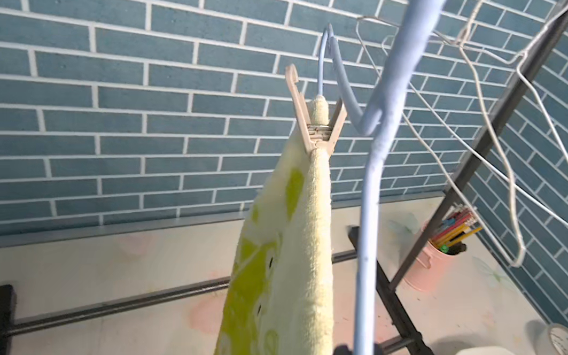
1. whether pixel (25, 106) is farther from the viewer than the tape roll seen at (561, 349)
no
